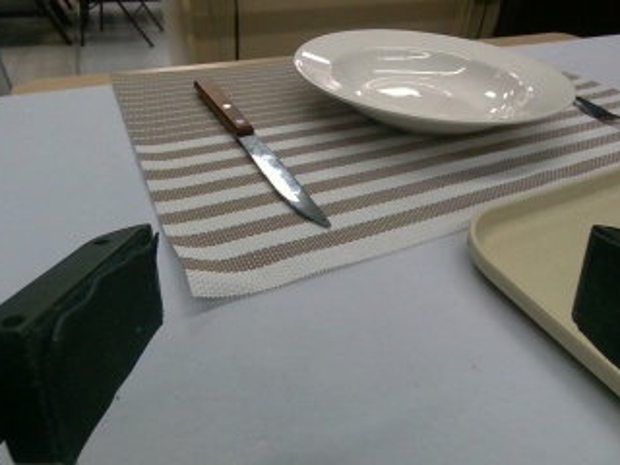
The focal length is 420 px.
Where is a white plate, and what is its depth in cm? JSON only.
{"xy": [419, 78], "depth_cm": 38.6}
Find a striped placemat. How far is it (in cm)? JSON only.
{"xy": [376, 194], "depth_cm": 24.5}
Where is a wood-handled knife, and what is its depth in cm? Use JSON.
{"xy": [262, 152], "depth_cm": 26.9}
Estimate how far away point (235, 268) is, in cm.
18.9
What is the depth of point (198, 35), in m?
1.417
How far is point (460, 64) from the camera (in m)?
0.386
